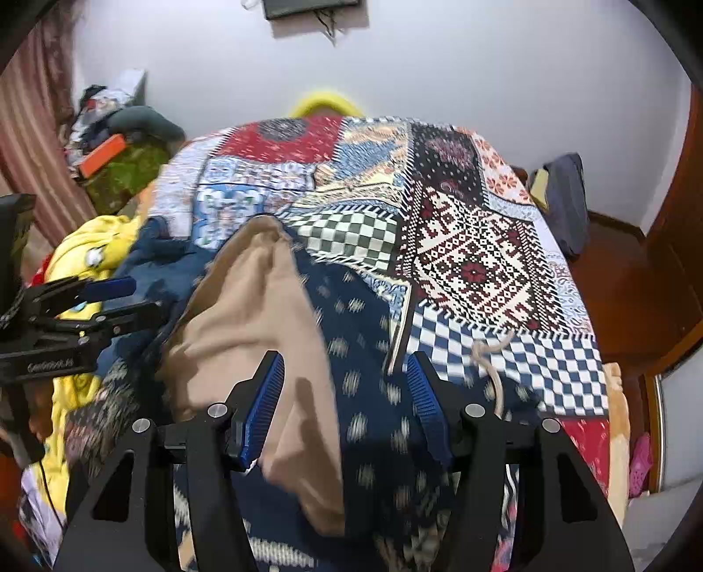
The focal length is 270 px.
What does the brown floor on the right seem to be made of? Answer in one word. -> Wood
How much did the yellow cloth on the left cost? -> I can't tell its price from the photo.
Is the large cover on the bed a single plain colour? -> No, it's patterned.
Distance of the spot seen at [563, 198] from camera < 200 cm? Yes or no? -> yes
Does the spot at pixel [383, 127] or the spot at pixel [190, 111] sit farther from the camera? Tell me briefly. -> the spot at pixel [190, 111]
